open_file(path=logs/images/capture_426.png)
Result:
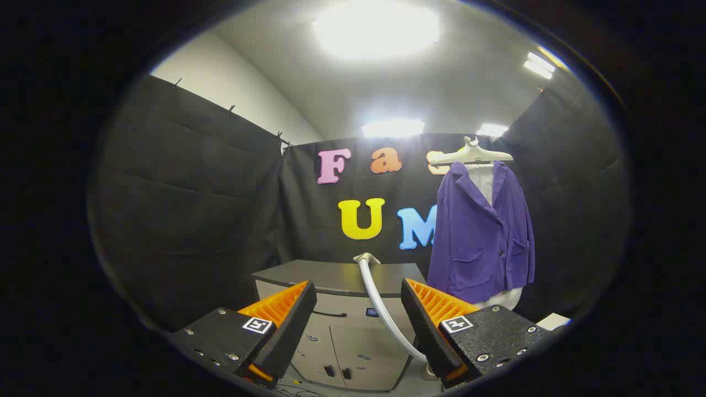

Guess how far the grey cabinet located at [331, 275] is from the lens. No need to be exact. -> ~54 cm
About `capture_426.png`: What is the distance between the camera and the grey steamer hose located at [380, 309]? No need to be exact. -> ~33 cm
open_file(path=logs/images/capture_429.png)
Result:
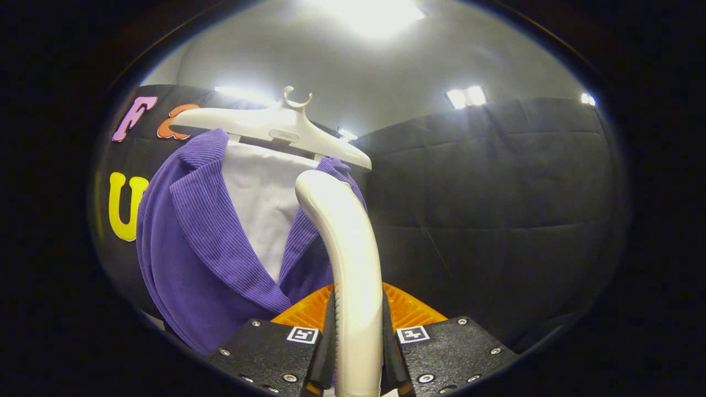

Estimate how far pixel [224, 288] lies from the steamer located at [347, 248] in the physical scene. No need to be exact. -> ~16 cm
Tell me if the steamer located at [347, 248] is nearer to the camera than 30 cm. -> Yes
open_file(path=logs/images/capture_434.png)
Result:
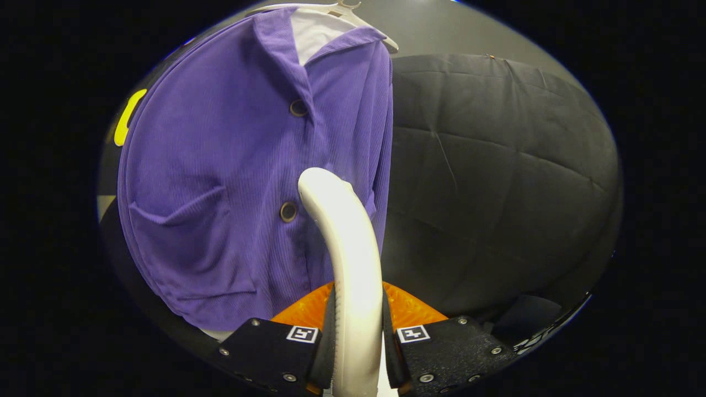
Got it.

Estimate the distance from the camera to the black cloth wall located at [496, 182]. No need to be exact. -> ~46 cm
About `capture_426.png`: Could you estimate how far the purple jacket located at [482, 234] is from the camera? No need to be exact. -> ~51 cm
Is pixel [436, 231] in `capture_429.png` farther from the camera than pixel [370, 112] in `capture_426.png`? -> No
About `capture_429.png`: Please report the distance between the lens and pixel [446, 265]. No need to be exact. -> ~57 cm
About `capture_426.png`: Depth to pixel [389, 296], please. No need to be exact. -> ~38 cm
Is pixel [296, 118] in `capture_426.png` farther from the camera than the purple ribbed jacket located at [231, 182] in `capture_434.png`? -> Yes
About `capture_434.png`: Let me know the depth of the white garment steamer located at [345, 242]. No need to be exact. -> ~12 cm
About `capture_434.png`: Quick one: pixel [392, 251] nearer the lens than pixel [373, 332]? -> No
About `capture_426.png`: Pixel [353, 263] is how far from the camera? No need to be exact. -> ~112 cm
